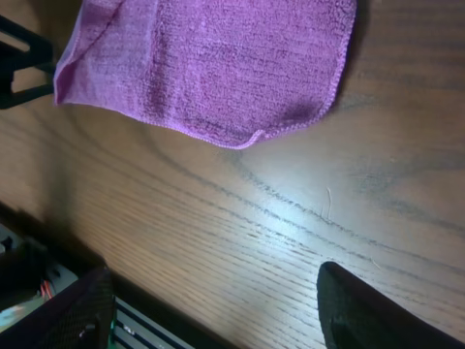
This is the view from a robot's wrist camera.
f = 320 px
wrist cam: the lilac cloth near (218,69) above or below the jaws' center line, how far
I need it in cm. -> Up by 4.6cm
The gripper needs to line up with the lilac cloth near (218,69); what side-to-side move does that take, in cm? -> Right by 0.6cm
How far must you still advance to be level with the lilac cloth near (218,69), in cm? -> About 15.8cm
